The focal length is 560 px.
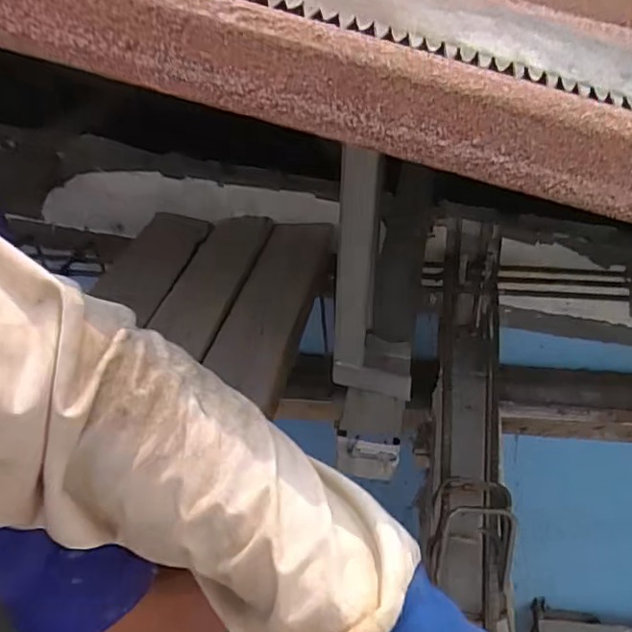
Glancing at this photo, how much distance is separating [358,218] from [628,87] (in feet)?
1.152

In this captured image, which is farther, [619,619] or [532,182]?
[619,619]

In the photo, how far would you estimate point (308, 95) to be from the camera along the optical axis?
0.894 ft

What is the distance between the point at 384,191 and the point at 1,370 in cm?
93.6

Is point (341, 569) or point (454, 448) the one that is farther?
point (454, 448)

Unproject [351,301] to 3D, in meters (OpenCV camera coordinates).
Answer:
(0.049, -0.020, 0.739)

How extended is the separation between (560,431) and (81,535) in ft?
3.264

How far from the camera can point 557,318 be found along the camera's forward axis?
3.589ft

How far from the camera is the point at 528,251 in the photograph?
1.021 metres

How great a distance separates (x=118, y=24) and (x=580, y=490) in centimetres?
176.2

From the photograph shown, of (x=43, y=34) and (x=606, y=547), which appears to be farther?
(x=606, y=547)

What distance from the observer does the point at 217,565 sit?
28.1 cm

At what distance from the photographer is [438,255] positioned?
3.406 ft

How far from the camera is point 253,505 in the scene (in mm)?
276

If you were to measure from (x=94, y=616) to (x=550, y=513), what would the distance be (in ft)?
5.307

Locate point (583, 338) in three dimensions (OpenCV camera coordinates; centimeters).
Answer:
(56.2, 4.7, 111.4)

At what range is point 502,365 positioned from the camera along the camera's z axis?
118.0 centimetres

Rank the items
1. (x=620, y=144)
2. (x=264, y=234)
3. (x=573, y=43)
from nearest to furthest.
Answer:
(x=620, y=144) < (x=573, y=43) < (x=264, y=234)

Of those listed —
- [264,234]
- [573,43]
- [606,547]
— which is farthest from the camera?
[606,547]

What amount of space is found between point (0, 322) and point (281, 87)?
163 mm

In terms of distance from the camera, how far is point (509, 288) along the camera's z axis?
947mm

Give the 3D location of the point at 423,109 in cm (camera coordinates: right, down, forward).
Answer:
(5.2, -9.8, 26.3)

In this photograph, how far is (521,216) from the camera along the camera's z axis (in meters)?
1.090
